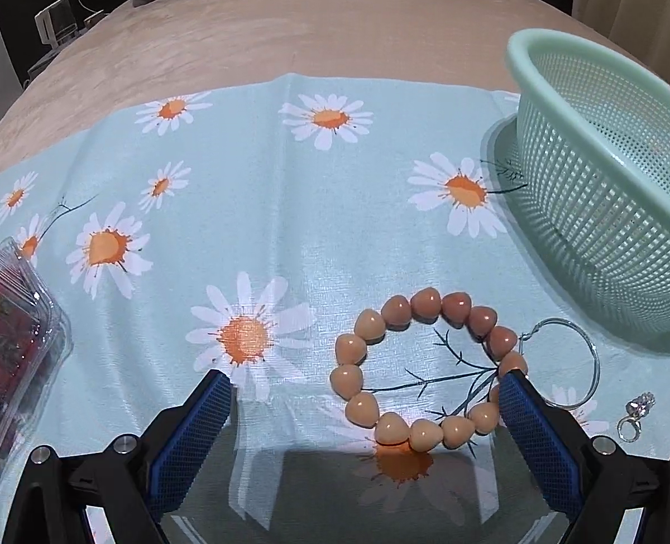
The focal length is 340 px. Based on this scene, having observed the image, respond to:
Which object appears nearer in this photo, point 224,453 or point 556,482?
point 556,482

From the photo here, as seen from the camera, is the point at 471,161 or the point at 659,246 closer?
the point at 659,246

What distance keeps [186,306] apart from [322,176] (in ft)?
0.311

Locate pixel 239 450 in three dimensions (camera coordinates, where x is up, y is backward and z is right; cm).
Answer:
(-6.4, -11.0, -3.6)

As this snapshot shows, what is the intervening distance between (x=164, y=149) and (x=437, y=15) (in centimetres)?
41.2

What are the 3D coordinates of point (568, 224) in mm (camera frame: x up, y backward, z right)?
(24, -139, 113)

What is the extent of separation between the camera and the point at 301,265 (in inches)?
5.90

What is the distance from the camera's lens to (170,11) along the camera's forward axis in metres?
0.534

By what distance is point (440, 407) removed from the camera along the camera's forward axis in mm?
117

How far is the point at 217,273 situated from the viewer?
150 mm

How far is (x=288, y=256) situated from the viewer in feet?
0.500

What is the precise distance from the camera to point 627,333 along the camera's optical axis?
0.127m

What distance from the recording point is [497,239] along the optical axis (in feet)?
0.514

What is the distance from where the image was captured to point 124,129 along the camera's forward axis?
222mm

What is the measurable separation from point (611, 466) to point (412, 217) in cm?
13.6

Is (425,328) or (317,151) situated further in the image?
(317,151)

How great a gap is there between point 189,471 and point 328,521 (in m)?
0.051
